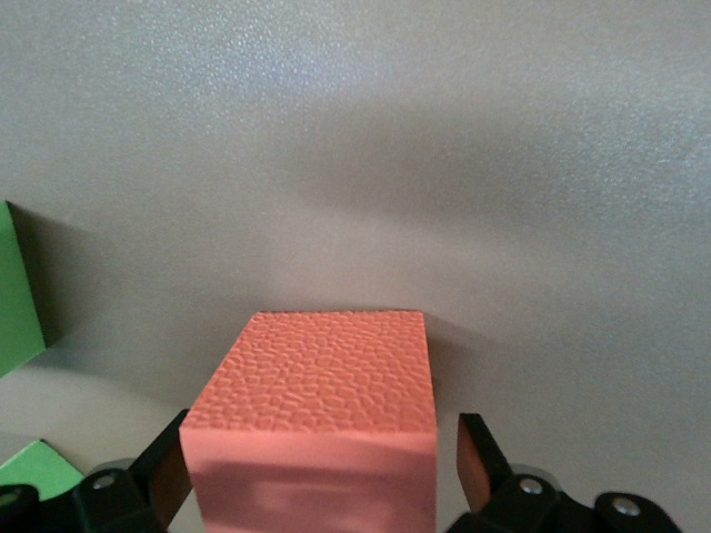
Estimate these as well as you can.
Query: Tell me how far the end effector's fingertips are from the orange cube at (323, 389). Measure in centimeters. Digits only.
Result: 6.2
